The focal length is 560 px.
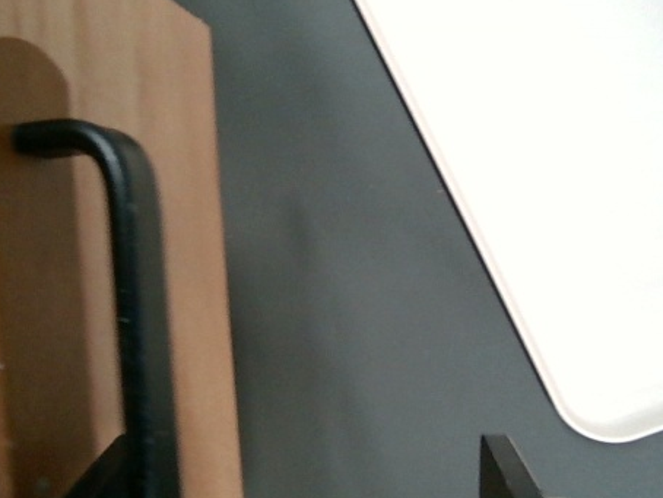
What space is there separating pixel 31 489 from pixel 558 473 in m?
0.33

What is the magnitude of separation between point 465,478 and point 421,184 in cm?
20.4

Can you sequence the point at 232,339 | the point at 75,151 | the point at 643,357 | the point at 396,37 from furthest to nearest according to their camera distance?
the point at 232,339 > the point at 396,37 > the point at 643,357 > the point at 75,151

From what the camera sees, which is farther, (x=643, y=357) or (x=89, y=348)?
(x=643, y=357)

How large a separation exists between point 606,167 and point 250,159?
243 mm

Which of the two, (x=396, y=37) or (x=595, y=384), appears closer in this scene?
(x=595, y=384)

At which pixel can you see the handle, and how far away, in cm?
[143, 341], 12.8 cm

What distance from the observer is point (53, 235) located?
0.513 feet

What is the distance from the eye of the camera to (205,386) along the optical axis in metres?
0.22

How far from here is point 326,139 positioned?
401mm

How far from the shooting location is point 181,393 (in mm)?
210

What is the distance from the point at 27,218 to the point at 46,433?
0.06 meters

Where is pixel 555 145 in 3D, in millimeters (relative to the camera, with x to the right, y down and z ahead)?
(143, -66, 356)

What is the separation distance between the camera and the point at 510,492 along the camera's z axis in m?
0.11

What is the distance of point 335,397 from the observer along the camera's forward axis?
40.9 cm

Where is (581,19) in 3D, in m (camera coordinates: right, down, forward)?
(0.157, -0.144, 0.348)

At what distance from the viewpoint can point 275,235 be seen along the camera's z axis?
16.38 inches

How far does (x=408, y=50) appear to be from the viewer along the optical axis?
380 mm
